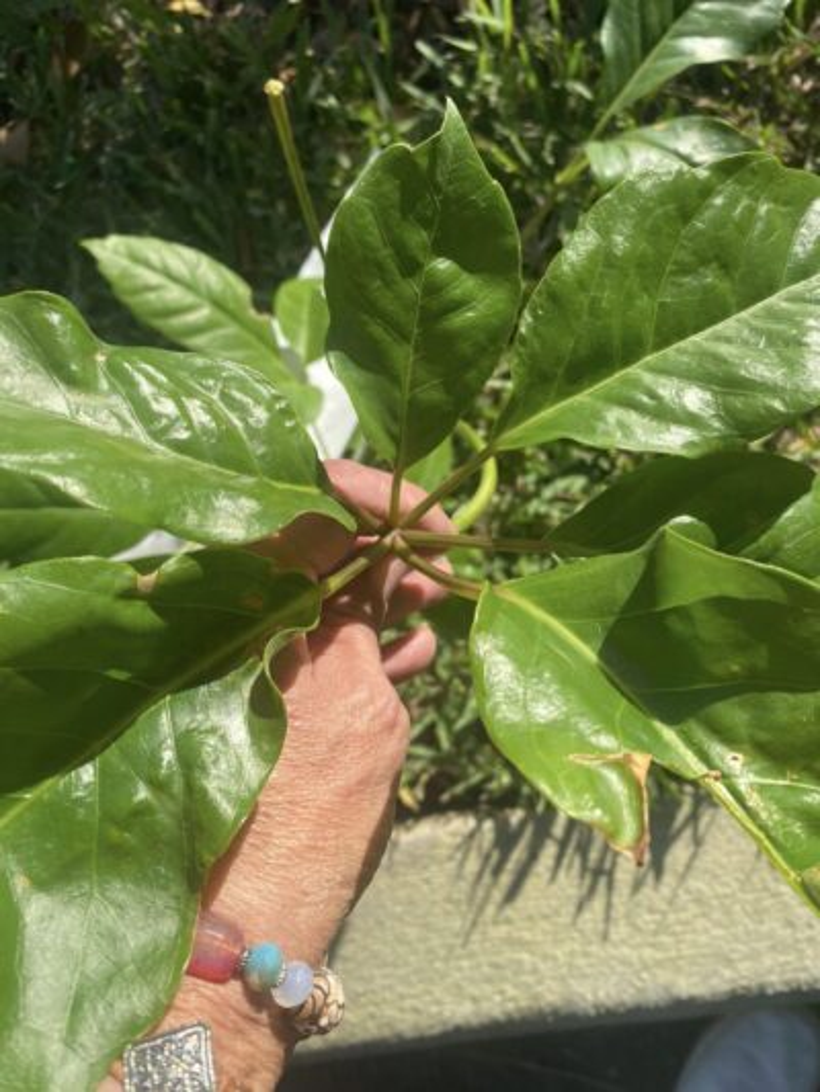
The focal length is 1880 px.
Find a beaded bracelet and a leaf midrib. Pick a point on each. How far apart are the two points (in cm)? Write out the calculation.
Beaded bracelet: pixel (267, 974), depth: about 74.2 cm
Leaf midrib: pixel (657, 724), depth: about 62.8 cm
Offset across the image: about 17.7 cm
Depth offset = 74.2 - 62.8 = 11.4 cm
Straight-line distance = sqrt(offset across the image^2 + depth offset^2) = sqrt(17.7^2 + 11.4^2) = 21.1 cm
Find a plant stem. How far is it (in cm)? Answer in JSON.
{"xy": [294, 160], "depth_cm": 73.4}
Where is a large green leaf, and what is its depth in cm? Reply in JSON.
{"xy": [421, 289], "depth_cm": 67.3}
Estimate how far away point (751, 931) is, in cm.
107.7
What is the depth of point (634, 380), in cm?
69.4
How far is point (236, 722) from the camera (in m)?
0.656
